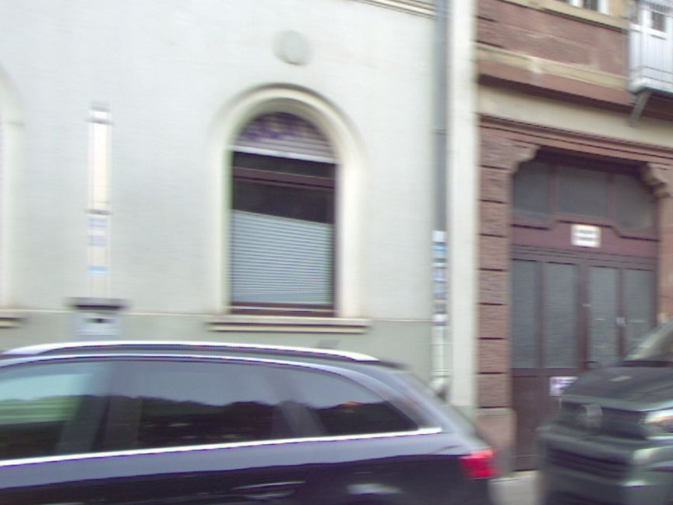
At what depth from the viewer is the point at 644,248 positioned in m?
8.96

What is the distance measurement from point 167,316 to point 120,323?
381 millimetres

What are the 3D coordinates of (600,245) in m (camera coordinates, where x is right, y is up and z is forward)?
(3.11, 0.10, 8.74)

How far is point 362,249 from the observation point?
7801mm

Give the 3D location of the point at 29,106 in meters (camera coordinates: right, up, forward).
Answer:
(-2.41, 1.10, 7.09)

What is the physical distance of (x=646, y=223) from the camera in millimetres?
9050

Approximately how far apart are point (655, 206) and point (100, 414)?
7565 mm

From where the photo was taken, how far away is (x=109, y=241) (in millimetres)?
7124

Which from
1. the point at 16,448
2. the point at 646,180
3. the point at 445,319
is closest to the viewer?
the point at 16,448

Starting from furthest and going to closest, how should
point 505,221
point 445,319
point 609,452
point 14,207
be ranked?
point 505,221 → point 445,319 → point 14,207 → point 609,452

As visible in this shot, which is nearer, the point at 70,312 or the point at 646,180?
the point at 70,312

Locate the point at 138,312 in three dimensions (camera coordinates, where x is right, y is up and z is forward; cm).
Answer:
(-164, -52, 709)

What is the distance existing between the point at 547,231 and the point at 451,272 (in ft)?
4.86

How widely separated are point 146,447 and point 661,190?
22.1 feet

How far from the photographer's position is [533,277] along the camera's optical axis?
8.44 meters

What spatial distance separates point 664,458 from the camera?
13.3 feet

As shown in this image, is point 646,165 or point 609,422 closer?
point 609,422

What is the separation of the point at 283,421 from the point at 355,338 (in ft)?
13.4

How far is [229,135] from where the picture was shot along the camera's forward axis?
7.79 metres

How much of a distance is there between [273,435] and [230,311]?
145 inches

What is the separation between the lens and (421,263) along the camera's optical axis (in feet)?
26.1

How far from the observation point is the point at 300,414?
3.64m

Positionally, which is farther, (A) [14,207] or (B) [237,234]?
(B) [237,234]
